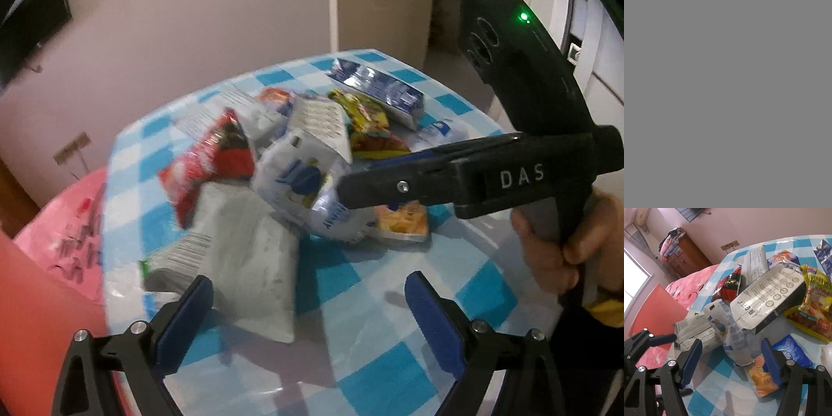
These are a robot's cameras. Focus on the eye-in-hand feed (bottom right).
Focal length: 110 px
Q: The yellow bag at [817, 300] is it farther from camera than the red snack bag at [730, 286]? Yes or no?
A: no
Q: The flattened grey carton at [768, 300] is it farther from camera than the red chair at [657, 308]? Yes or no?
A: no
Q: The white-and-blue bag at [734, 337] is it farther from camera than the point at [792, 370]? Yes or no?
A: yes
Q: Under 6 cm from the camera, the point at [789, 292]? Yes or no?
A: no
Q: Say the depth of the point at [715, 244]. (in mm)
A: ~1618 mm
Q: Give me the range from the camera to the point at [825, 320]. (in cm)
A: ~10.0 cm
